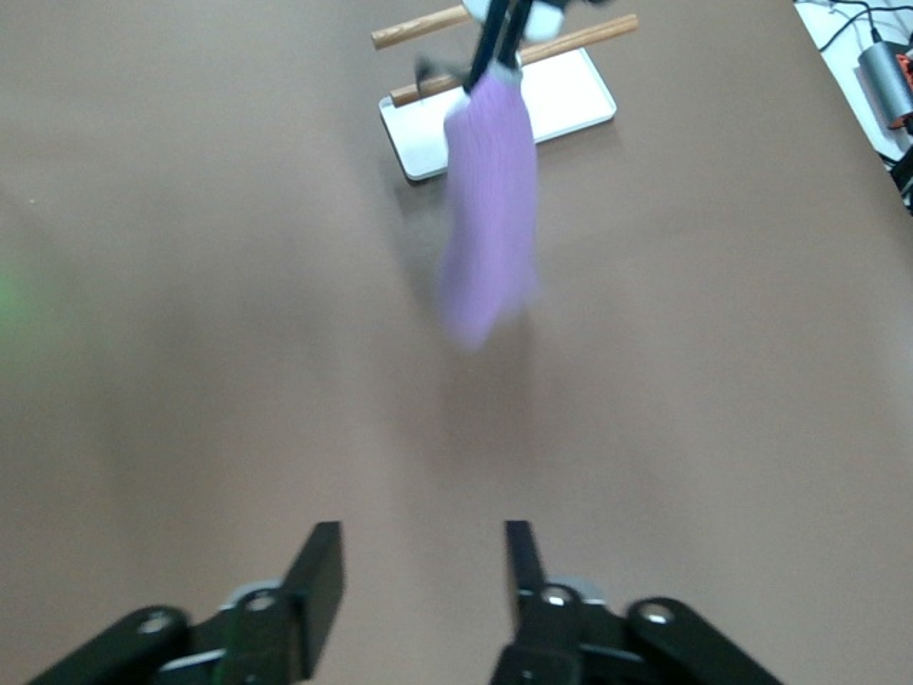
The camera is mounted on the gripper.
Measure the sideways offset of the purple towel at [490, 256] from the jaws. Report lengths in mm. right by 34 millimetres
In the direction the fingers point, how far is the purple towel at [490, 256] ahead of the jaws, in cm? 23.5 centimetres
